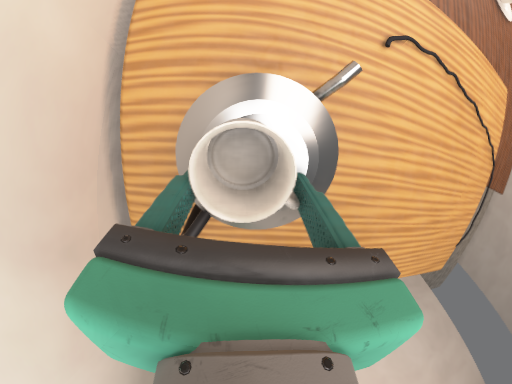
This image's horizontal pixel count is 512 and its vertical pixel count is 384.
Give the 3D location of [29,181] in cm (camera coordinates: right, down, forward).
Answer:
(-34.3, -1.6, 16.6)

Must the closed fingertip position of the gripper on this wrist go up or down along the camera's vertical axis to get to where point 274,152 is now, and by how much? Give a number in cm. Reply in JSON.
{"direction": "up", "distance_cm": 2.3}

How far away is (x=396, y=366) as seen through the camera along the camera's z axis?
788 millimetres

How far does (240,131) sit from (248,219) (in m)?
0.08

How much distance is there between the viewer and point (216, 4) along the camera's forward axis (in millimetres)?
274

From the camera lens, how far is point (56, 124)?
20.8 centimetres

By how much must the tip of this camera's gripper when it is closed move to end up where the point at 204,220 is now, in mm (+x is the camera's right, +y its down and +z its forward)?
(-57, 51, 39)

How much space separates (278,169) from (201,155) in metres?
0.07

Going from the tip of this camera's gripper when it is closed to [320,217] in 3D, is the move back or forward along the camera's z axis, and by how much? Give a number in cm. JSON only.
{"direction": "back", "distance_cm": 7.6}

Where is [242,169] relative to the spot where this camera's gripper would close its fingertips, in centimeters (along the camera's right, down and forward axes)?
(-0.6, -0.7, -0.6)

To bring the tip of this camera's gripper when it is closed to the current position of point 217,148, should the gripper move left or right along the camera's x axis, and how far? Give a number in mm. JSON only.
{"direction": "left", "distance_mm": 30}

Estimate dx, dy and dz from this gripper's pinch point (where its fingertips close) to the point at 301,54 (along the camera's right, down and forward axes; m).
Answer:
(0.097, -0.256, 0.122)

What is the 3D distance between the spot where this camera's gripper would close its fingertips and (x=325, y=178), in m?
0.09

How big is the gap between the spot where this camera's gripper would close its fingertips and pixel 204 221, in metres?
0.09

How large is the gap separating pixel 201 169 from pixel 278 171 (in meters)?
0.07

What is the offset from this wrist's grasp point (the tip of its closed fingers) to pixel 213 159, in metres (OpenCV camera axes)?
(-0.035, -0.017, -0.013)

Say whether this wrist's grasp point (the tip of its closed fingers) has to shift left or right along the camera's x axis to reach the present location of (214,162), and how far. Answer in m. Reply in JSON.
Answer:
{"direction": "left", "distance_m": 0.034}

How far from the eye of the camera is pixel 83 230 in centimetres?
31.8

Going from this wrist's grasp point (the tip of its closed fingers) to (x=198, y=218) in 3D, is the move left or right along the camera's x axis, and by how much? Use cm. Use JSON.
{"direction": "left", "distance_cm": 6.5}

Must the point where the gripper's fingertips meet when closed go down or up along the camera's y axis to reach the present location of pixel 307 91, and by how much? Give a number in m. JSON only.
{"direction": "up", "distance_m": 0.090}
